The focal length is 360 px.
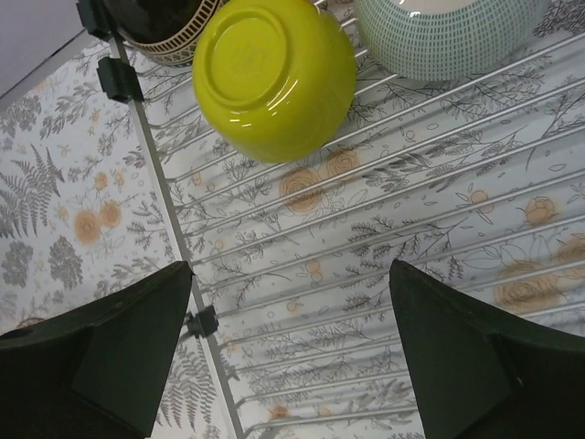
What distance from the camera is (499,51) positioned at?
0.194 m

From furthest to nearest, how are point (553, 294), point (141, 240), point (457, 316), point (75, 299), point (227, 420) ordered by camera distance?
point (75, 299) > point (141, 240) > point (227, 420) > point (553, 294) > point (457, 316)

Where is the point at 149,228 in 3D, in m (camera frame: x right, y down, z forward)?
(-0.148, 0.005, 0.369)

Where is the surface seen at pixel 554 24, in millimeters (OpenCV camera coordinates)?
(170, -129, 231)

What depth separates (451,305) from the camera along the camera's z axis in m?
0.095

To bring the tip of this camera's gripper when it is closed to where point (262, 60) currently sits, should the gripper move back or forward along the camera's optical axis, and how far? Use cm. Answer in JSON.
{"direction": "forward", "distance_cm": 5.6}

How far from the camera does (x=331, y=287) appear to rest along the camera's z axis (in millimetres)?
301

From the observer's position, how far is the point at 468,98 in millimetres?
252

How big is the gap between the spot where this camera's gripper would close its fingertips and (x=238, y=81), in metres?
0.125

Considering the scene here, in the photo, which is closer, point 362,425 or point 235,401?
point 362,425

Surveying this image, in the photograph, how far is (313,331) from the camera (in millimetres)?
310

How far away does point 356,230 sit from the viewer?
289 mm

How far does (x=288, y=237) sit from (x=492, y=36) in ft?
0.655

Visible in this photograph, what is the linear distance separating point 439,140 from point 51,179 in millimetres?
423

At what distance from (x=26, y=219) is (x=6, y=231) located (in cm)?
4.5

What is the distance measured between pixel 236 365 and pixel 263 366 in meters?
0.030

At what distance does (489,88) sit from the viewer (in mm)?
247

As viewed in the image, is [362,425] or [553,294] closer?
[553,294]

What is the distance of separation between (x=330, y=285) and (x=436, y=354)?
0.655ft

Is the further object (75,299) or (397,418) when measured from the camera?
(75,299)

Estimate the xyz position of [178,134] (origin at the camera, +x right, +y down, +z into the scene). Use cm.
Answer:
(-11.0, -8.6, 34.7)

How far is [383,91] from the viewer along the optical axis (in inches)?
10.76

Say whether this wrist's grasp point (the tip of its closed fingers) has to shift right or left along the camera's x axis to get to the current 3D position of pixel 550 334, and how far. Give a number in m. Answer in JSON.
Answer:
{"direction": "right", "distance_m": 0.058}

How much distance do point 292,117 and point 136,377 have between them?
16.0 cm

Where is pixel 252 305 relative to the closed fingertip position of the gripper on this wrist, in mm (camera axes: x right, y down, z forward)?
(-34, 54, 170)

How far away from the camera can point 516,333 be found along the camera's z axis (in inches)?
2.98

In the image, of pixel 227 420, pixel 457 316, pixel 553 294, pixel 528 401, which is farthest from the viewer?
pixel 227 420
